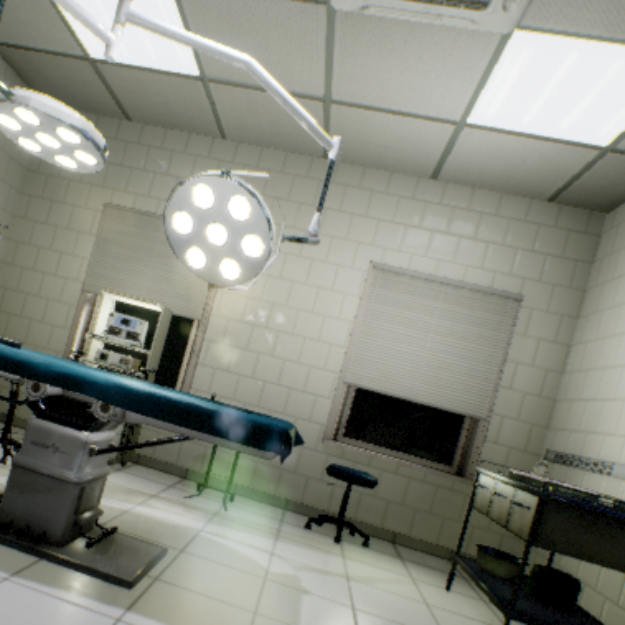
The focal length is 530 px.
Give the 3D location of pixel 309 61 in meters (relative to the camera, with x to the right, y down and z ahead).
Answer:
(-0.07, -1.69, 3.95)

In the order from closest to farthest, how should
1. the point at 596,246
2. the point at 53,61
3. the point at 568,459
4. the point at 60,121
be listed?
1. the point at 60,121
2. the point at 568,459
3. the point at 53,61
4. the point at 596,246

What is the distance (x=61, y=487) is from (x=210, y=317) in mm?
2916

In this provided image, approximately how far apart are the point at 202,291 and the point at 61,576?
131 inches

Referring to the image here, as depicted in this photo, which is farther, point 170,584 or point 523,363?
point 523,363

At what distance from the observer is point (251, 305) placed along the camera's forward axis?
5.10 m

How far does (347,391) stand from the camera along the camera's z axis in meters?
5.05

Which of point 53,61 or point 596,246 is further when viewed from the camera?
point 596,246

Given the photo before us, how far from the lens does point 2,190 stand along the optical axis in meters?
5.02

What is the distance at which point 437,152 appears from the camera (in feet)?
15.7

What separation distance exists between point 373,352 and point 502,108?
82.3 inches

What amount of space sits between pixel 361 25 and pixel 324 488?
11.7 ft

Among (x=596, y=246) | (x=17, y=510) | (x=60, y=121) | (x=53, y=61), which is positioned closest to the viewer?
(x=17, y=510)

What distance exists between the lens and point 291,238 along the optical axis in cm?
301

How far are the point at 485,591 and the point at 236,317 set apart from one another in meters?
3.11

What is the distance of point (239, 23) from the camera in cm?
370

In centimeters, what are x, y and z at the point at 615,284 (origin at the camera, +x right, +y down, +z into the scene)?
(231, -16, 462)

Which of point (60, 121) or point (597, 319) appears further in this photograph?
point (597, 319)

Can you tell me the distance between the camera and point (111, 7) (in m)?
3.77

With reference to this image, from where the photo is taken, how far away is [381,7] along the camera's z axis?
325 centimetres

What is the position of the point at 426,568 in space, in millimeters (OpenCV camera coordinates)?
(886, 2049, 4153)

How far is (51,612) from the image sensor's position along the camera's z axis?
5.64 feet

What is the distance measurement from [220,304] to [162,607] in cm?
335
